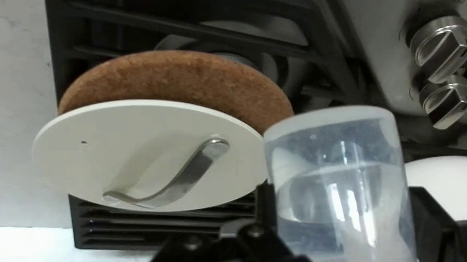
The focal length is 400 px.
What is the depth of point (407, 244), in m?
0.15
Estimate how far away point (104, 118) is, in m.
0.28
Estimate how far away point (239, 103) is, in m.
0.30
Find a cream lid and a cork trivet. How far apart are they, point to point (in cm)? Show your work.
Cream lid: pixel (148, 153), depth ≈ 32.9 cm
Cork trivet: pixel (186, 77), depth ≈ 26.4 cm
Difference across the image ≈ 6.5 cm
Depth difference = 32.9 - 26.4 = 6.5 cm
Distance = √(difference across the image² + depth difference²) = √(6.5² + 6.5²) = 9.2 cm
